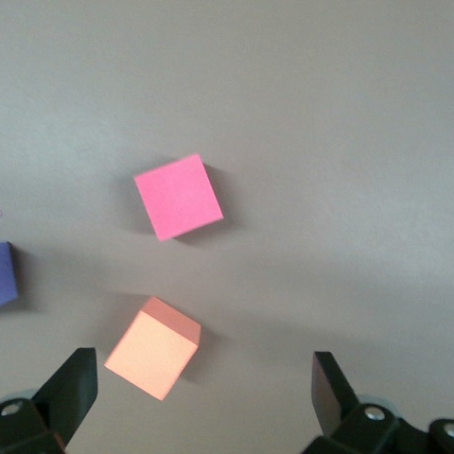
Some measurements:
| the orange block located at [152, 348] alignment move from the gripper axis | Left: 0.056 metres, then down: 0.054 metres. |
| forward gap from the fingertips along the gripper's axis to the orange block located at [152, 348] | 0.150 metres. |
